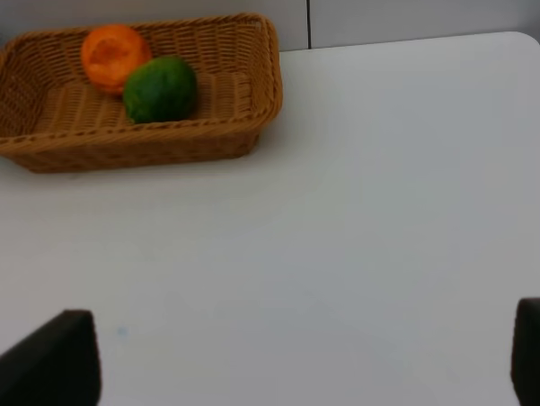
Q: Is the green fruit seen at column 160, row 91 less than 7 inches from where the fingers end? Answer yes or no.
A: No
